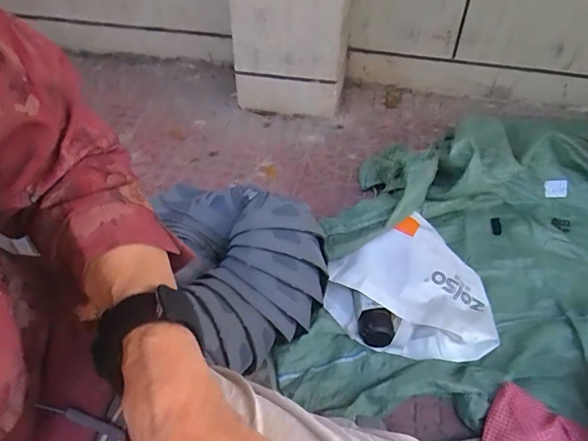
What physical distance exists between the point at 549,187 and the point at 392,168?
41.5cm

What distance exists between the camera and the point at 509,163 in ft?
3.01

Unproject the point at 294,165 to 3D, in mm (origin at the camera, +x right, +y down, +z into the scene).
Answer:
(2, -143, 1193)

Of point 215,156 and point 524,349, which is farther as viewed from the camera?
point 215,156

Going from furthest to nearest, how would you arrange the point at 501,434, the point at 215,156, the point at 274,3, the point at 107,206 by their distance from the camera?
the point at 215,156 > the point at 274,3 > the point at 501,434 > the point at 107,206

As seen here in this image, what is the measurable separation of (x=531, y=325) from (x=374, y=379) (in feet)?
1.10

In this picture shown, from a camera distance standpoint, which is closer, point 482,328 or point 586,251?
point 482,328

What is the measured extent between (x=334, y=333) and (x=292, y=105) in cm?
65.3

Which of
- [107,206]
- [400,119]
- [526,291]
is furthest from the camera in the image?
[400,119]

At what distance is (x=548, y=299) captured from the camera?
86.0 centimetres

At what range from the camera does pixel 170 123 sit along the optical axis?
1254 millimetres

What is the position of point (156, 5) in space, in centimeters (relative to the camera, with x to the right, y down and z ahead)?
(-39.3, -61.2, 132.3)

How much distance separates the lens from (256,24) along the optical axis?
1068mm

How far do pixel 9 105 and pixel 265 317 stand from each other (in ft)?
1.70

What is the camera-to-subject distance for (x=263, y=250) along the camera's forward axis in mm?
702

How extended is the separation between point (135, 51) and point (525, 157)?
1239mm

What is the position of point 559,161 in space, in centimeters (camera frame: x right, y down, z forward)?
(65.4, -14.4, 108.3)

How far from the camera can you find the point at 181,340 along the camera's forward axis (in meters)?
0.23

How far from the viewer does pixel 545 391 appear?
2.433 feet

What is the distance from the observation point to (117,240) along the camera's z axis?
0.26m

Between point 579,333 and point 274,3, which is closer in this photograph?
point 579,333

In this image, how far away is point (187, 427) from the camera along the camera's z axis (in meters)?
0.18

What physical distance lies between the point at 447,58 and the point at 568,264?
2.113 feet
